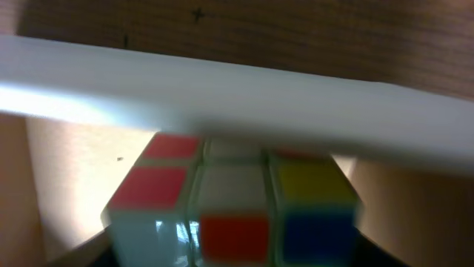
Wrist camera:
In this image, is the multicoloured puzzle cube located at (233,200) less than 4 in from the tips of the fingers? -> Yep
